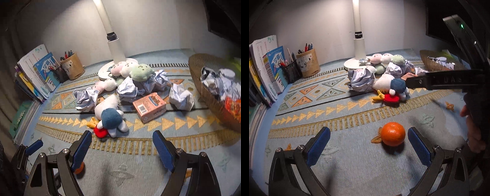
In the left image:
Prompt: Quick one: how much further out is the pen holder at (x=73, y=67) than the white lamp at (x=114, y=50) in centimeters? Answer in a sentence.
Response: My estimate is 7.6 centimetres.

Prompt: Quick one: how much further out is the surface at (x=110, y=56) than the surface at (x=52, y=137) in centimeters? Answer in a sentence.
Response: My estimate is 18.3 centimetres.

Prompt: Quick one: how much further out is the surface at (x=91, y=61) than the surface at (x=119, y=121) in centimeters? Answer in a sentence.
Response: My estimate is 26.8 centimetres.

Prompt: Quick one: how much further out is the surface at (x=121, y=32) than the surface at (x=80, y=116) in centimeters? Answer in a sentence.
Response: My estimate is 6.3 centimetres.

